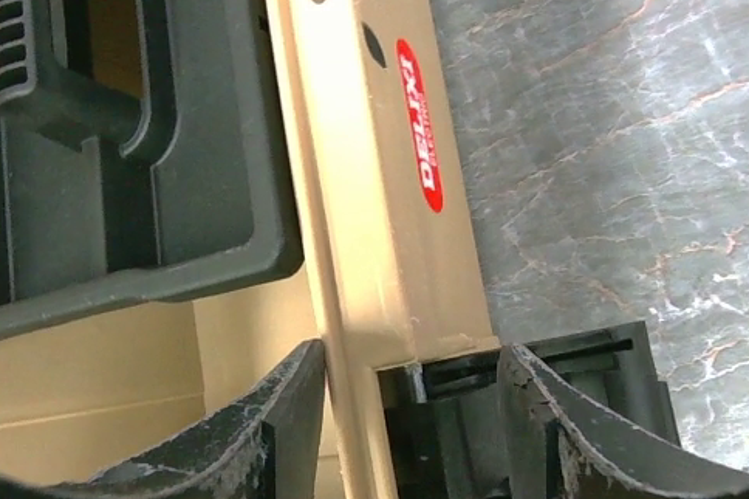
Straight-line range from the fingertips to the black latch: fifteen millimetres.
